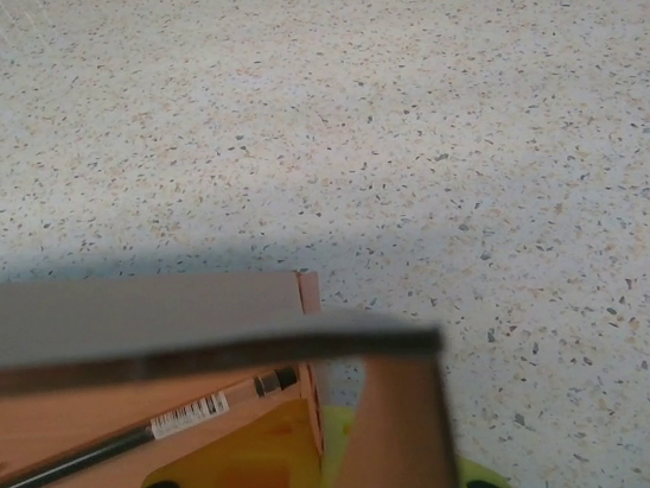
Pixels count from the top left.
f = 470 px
With point <102, 424> set to zero depth, point <43, 105> sits at 119mm.
With point <336, 401> set to zero depth, point <628, 246> sits at 27mm.
The distance between the lens and point <44, 67> is 321mm.
